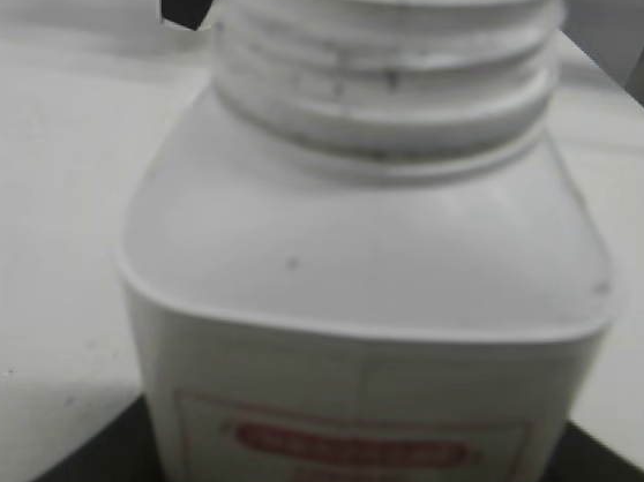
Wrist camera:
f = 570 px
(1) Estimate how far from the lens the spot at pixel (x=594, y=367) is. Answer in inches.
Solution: 7.2 inches
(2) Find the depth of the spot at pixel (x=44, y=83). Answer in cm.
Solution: 26.5 centimeters
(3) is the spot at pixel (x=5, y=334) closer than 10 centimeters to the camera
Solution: nope
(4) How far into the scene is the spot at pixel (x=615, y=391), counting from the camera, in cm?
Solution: 17.8 centimeters
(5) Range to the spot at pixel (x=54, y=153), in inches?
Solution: 8.9 inches
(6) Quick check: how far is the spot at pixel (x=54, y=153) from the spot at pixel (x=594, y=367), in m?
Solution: 0.211 meters
